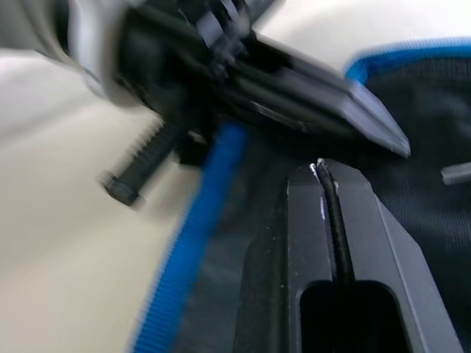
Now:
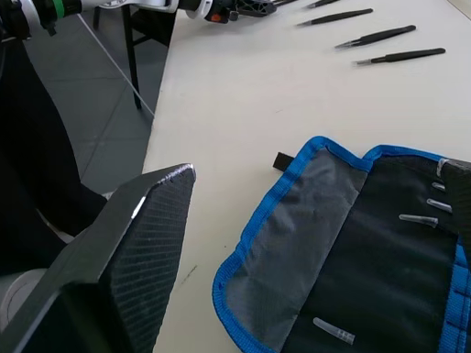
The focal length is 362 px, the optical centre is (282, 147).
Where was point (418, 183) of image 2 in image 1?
[450, 101]
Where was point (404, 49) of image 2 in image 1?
out of view
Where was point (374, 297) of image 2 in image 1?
out of view
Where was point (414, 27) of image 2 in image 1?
out of view
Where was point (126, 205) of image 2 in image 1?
on the gripper
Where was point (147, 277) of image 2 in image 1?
on the gripper
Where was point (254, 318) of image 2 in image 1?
out of view
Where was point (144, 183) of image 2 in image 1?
on the gripper
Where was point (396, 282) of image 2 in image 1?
out of view
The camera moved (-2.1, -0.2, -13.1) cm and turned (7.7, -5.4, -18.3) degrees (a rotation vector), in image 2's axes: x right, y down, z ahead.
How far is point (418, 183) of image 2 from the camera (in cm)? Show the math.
Match in image 1: (450, 101)
Lens distortion: small
Corrected for the turn = (450, 101) rotated by (-7.7, 5.4, 18.3) degrees = (492, 211)
Shift in x = 492 - 418 = 74 px
Pixels from centre = 492 - 282 = 210 px
Depth = (focal length * move right - pixels from centre * move ahead) / shift = (362 * (-2.1) - 210 * (-13.1)) / 74 = (-760.2 - (-2751)) / 74 = 1990.8 / 74 = 26.9 cm
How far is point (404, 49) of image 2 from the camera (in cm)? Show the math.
Match in image 1: out of view, so can't triangulate
Estimated depth ≈ 42.3 cm
